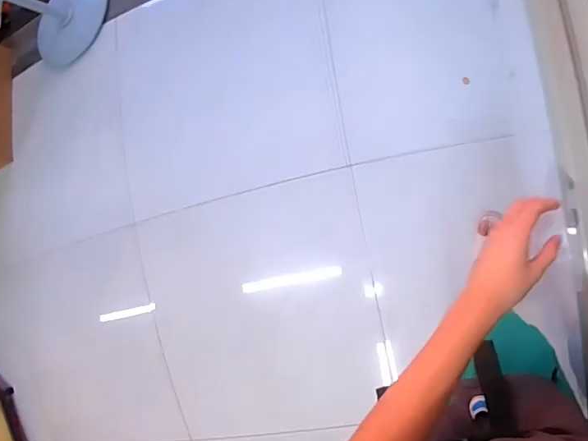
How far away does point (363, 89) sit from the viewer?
148.6 centimetres

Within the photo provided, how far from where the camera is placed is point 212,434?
1630mm

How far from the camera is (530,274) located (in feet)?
1.578

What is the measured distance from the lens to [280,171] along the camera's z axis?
1.548 m

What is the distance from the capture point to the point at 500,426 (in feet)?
1.586

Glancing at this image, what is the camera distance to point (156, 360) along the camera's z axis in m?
1.732
